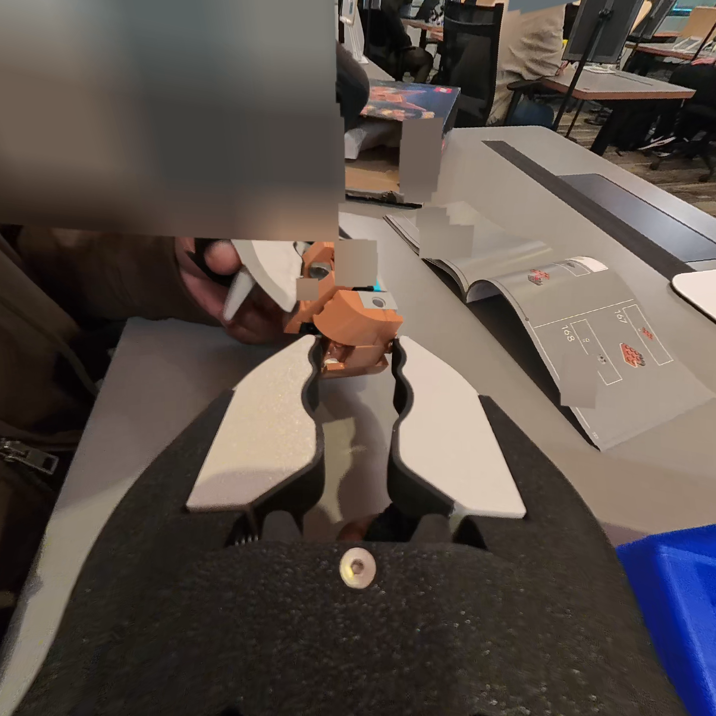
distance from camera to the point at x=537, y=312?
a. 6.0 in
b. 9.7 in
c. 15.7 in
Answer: b
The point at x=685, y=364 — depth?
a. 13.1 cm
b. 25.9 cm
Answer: b
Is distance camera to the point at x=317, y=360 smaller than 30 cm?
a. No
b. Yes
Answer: b
